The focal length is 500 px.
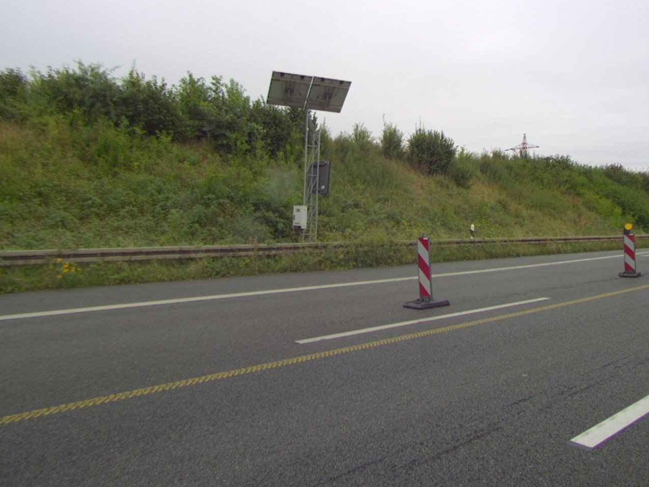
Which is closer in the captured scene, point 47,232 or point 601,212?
point 47,232

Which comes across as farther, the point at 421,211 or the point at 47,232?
the point at 421,211

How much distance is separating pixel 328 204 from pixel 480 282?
10815 millimetres

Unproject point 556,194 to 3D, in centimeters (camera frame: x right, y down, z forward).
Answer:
(1890, -378, 3984)

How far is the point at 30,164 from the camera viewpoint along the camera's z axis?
56.0 ft

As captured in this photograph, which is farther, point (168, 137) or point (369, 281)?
point (168, 137)

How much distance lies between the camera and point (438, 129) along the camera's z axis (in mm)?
33173

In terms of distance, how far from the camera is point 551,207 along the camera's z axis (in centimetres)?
3645

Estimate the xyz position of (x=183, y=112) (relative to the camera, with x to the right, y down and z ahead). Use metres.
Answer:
(-6.68, -6.00, 23.98)

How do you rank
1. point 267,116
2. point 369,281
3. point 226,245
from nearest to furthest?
point 369,281, point 226,245, point 267,116

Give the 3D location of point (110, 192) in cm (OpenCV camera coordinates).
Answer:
(-706, -162, 1697)

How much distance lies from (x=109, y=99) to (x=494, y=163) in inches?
1106

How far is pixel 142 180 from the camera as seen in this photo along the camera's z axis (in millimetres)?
18185

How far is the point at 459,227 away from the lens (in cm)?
2601

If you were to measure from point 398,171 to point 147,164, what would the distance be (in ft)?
53.5

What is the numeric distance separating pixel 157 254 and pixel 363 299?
579 cm

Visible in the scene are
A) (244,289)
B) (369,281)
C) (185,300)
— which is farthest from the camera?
(369,281)

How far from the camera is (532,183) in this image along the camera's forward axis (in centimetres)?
3999

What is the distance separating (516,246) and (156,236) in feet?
50.2

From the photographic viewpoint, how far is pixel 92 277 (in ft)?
37.1

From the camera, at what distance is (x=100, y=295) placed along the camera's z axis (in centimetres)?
978

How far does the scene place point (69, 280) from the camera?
1092 centimetres

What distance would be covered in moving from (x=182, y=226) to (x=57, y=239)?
3052 millimetres
